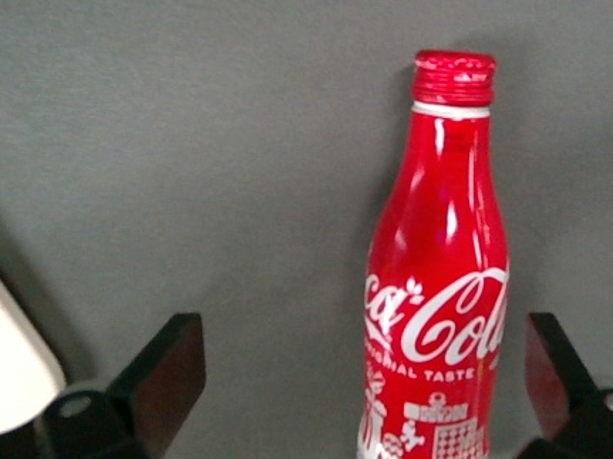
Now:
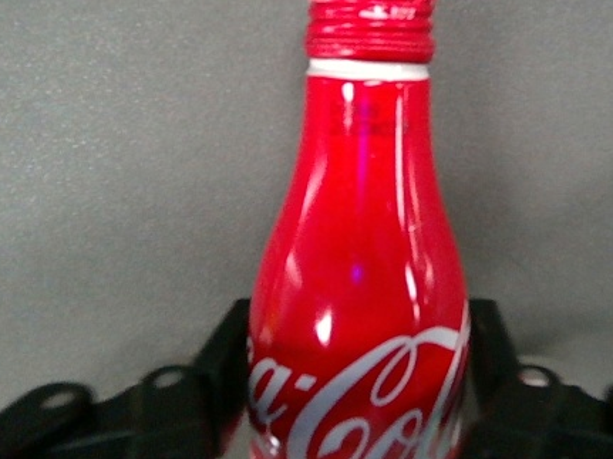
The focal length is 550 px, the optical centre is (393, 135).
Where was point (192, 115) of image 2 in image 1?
[321, 119]
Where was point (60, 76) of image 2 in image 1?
[233, 91]
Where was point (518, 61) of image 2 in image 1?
[539, 87]
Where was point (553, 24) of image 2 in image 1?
[564, 64]
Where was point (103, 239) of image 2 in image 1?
[256, 200]
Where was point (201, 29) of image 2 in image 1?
[330, 62]
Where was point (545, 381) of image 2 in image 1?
on the gripper
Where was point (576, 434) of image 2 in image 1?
on the gripper
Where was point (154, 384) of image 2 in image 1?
on the gripper
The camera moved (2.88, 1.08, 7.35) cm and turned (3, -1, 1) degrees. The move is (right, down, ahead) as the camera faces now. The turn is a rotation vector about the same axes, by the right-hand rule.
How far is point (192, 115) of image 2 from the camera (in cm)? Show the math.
Same point in image 1: (321, 119)
Lens distortion: small
Corrected for the turn = (321, 119) rotated by (-3, 1, -1) degrees = (331, 149)
Parallax in x = 331 − 192 = 139 px
Pixels from centre = 331 − 393 = -62 px
Depth = (focal length × move right − pixels from centre × move ahead) / parallax = (550 × 2.88 − (-62) × 7.35) / 139 = (1584 − (-455.7)) / 139 = 2039.7 / 139 = 14.7 cm
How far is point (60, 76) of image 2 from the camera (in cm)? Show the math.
Same point in image 1: (233, 91)
Lens distortion: small
Corrected for the turn = (233, 91) rotated by (-3, 1, -1) degrees = (243, 123)
Parallax in x = 243 − 60 = 183 px
Pixels from centre = 243 − 393 = -150 px
Depth = (focal length × move right − pixels from centre × move ahead) / parallax = (550 × 2.88 − (-150) × 7.35) / 183 = (1584 − (-1102.5)) / 183 = 2686.5 / 183 = 14.7 cm
